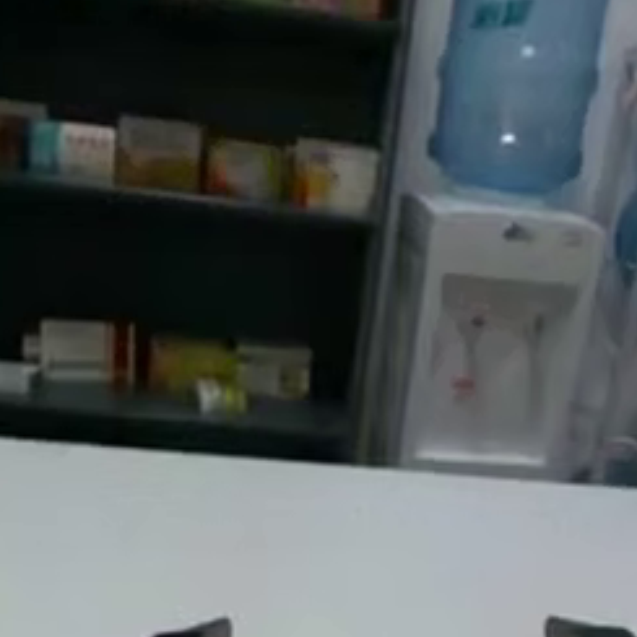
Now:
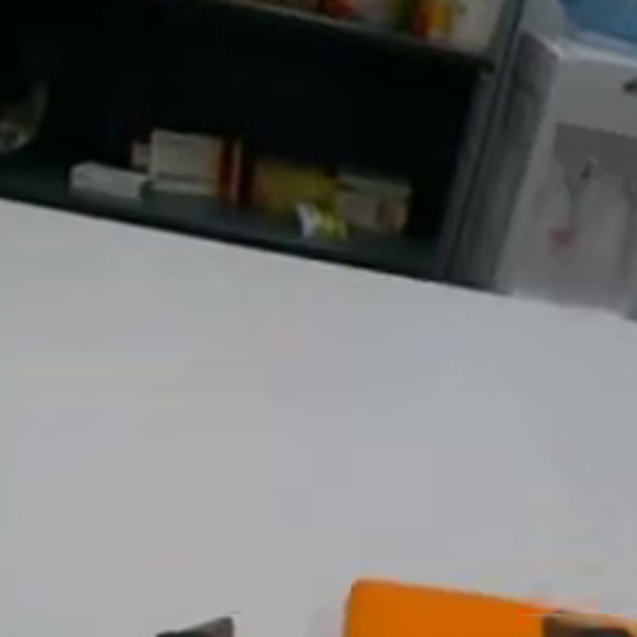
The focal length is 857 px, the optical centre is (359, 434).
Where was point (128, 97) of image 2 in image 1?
[16, 290]
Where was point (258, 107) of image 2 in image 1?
[150, 288]
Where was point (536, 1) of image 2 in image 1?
[409, 163]
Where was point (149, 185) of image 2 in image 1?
[40, 376]
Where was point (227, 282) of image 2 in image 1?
[5, 487]
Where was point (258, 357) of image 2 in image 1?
[12, 581]
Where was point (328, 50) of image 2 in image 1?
[215, 227]
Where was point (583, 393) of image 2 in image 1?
[427, 578]
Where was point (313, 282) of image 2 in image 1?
[115, 475]
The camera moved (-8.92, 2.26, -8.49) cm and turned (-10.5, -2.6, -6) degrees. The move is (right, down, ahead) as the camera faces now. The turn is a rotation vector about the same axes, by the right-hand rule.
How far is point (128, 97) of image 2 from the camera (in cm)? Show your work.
In image 1: (16, 290)
Lens distortion: small
With the camera's turn undone = (16, 290) rotated by (10.5, 2.6, 6) degrees = (69, 90)
Parallax in x = 69 - 128 = -59 px
Pixels from centre = 69 - 359 = -290 px
Depth = (focal length × move right - pixels from centre × move ahead) / parallax = (857 × (-8.92) - (-290) × (-8.49)) / (-59) = (-7644.44 - 2462.1) / (-59) = -10106.54 / (-59) = 171.3 cm
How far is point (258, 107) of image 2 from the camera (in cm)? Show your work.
In image 1: (150, 288)
Lens distortion: small
With the camera's turn undone = (150, 288) rotated by (10.5, 2.6, 6) degrees = (207, 101)
Parallax in x = 207 - 258 = -51 px
Pixels from centre = 207 - 359 = -152 px
Depth = (focal length × move right - pixels from centre × move ahead) / parallax = (857 × (-8.92) - (-152) × (-8.49)) / (-51) = (-7644.44 - 1290.48) / (-51) = -8934.92 / (-51) = 175.2 cm
